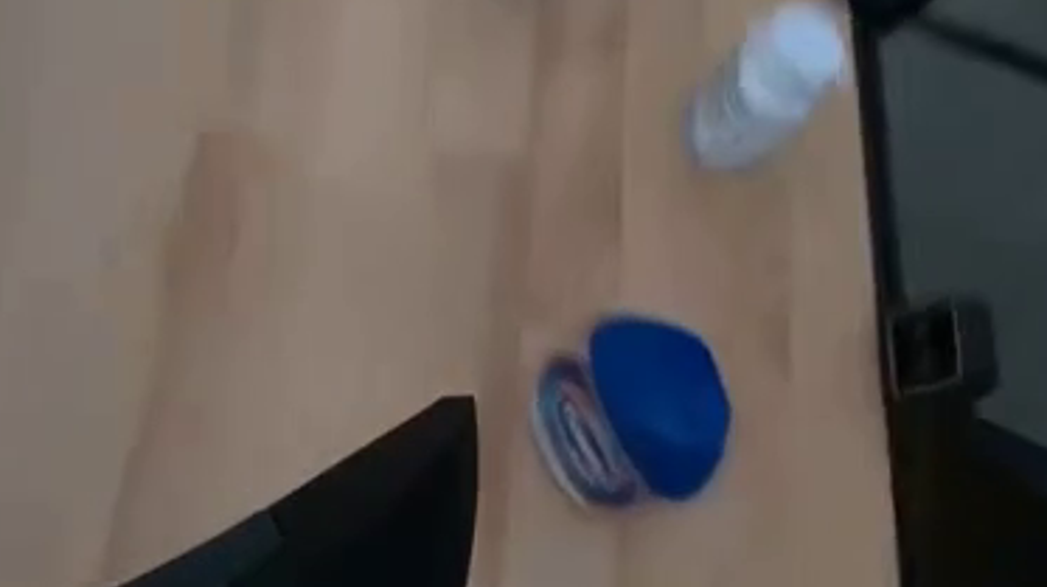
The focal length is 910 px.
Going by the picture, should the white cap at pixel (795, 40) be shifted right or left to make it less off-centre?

Left

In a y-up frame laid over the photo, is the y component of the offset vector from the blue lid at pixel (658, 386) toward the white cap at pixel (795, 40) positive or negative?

Positive

